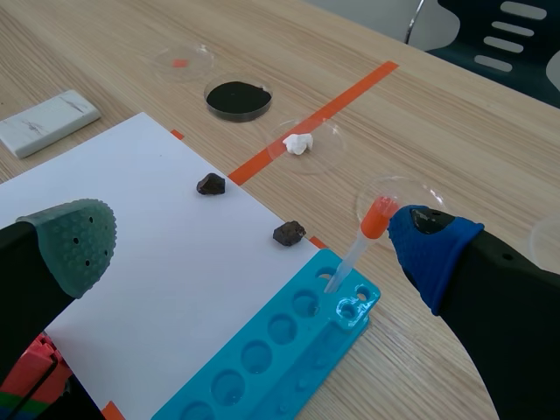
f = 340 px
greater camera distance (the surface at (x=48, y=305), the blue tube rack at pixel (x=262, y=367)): the blue tube rack at pixel (x=262, y=367)
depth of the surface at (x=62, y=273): 9cm
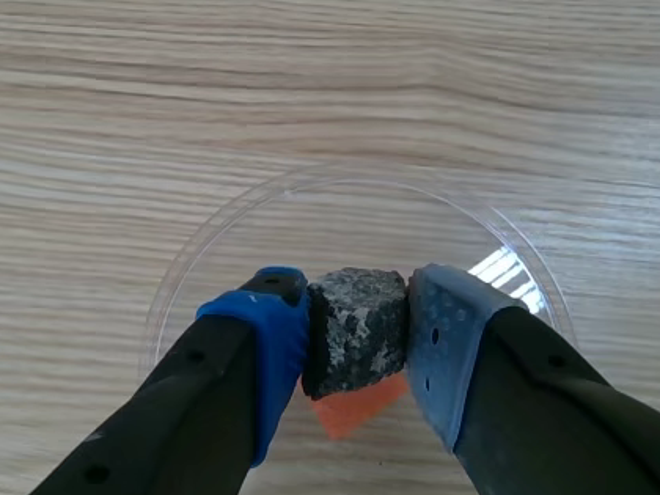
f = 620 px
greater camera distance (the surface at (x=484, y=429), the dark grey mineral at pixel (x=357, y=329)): the dark grey mineral at pixel (x=357, y=329)
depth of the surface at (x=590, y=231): 15cm
